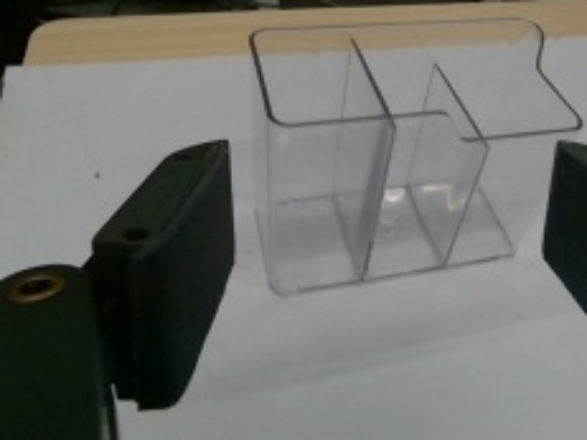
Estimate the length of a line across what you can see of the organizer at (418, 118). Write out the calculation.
Real size ≈ 11.3 cm
Opposite edges: (413, 26), (422, 270)
Size in pixels = sqrt((422 - 413)^2 + (270 - 26)^2) = 244 px
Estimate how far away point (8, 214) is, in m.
0.267
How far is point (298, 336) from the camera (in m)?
0.238
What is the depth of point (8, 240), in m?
0.257
